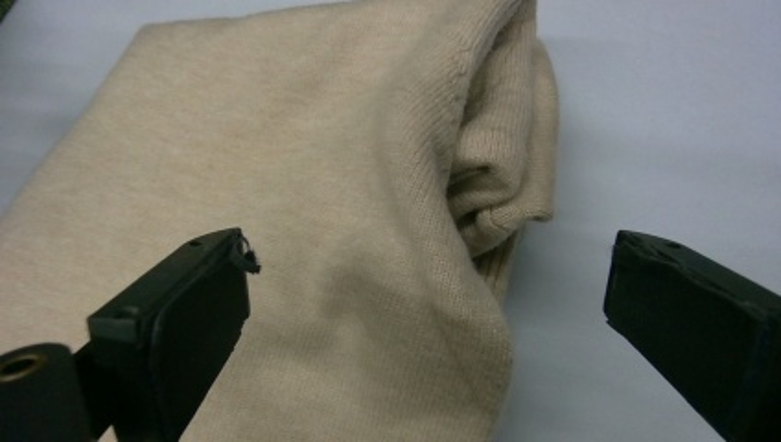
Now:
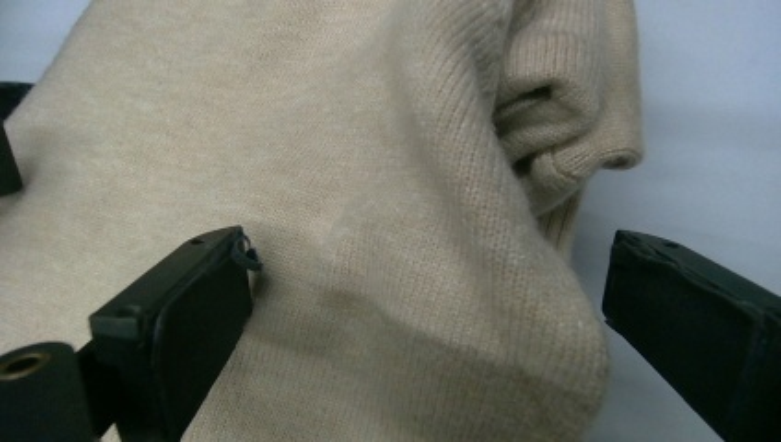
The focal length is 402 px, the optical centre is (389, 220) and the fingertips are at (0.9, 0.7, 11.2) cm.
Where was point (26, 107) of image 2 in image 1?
[68, 144]
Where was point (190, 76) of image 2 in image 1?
[213, 127]
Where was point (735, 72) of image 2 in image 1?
[639, 144]
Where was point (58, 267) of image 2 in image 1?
[101, 282]
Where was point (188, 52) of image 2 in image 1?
[211, 107]
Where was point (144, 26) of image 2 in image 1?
[173, 82]
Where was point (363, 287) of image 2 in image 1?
[351, 303]
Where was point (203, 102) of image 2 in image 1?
[223, 149]
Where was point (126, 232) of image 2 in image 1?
[158, 255]
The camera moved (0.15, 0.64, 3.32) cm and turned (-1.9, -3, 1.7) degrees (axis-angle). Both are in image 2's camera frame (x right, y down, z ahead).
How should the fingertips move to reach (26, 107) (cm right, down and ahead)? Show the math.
In image 1: (68, 144)
Lens distortion: small
With the camera's turn undone = (68, 144) rotated by (1.9, 3, -1.7) degrees = (97, 142)
Shift in x = 97 - 26 = 71 px
Pixels from centre = 97 - 389 = -292 px
Depth = (focal length * move right - pixels from centre * move ahead) / shift = (402 * 0.15 - (-292) * 3.32) / 71 = (60.3 - (-969.44)) / 71 = 1029.74 / 71 = 14.5 cm
Right of the camera = (x - centre x) * depth / focal length = (26 - 389) * 14.5 / 402 = -13.1 cm
Down from the camera = (y - centre y) * depth / focal length = (107 - 220) * 14.5 / 402 = -4.1 cm
From the fingertips = (right, down, depth) - fingertips = (-13.1, -4.1, 14.5) - (0.9, 0.7, 11.2) = (-14.0, -4.8, 3.3) cm
Between the fingers? no
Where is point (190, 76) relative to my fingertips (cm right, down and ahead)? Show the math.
In image 1: (213, 127)
Lens distortion: small
With the camera's turn undone = (213, 127) rotated by (1.9, 3, -1.7) degrees = (233, 120)
Shift in y = 120 - 76 = 44 px
Pixels from centre = 120 - 220 = -100 px
Depth = (focal length * move down - pixels from centre * move ahead) / shift = (402 * 0.64 - (-100) * 3.32) / 44 = (257.28 - (-332)) / 44 = 589.28 / 44 = 13.4 cm
Right of the camera = (x - centre x) * depth / focal length = (190 - 389) * 13.4 / 402 = -6.6 cm
Down from the camera = (y - centre y) * depth / focal length = (76 - 220) * 13.4 / 402 = -4.8 cm
From the fingertips = (right, down, depth) - fingertips = (-6.6, -4.8, 13.4) - (0.9, 0.7, 11.2) = (-7.5, -5.5, 2.2) cm
Between the fingers? no
